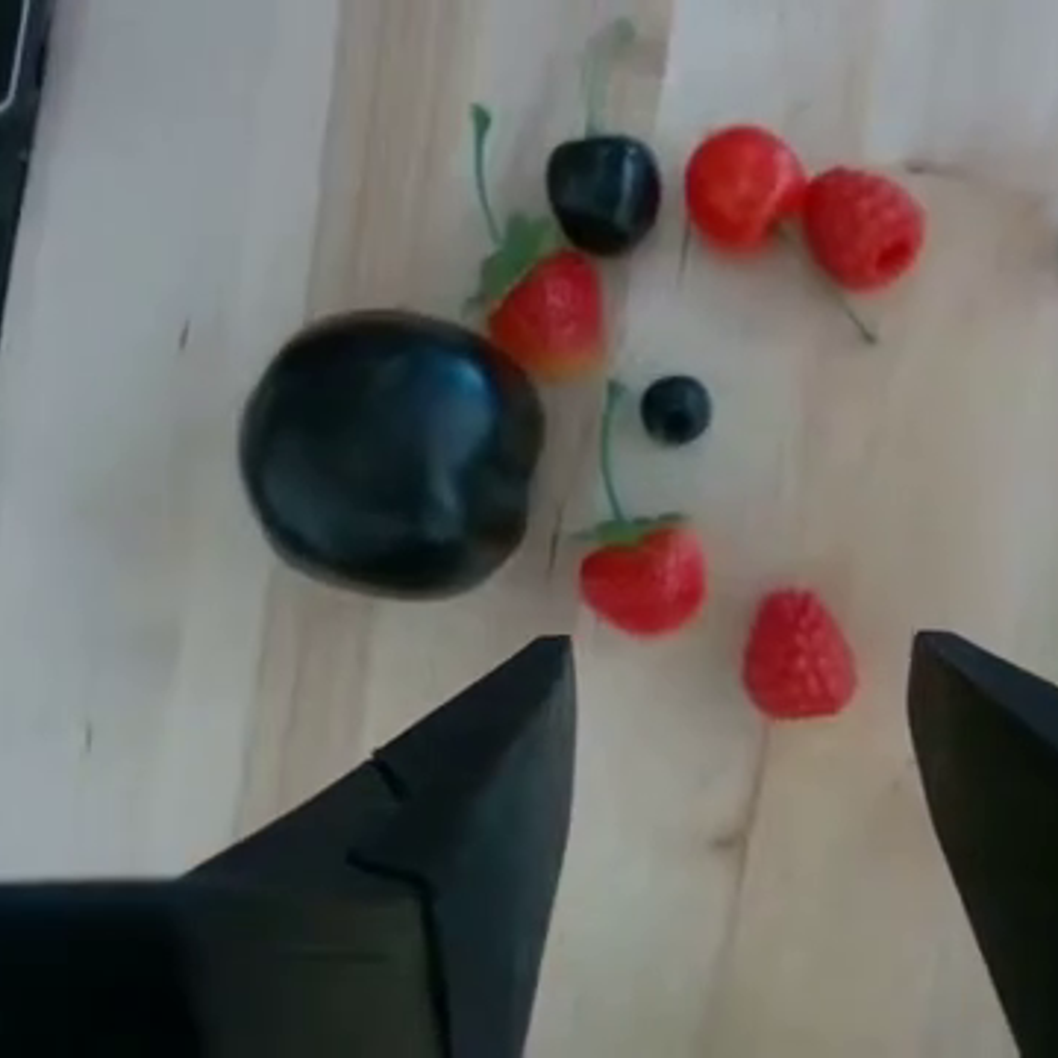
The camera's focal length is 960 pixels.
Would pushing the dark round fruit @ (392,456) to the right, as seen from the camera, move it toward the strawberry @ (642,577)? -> Yes
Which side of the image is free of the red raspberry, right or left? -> Left
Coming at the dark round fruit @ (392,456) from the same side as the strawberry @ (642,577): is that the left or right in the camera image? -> Right
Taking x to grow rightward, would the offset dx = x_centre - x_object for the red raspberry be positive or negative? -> Negative
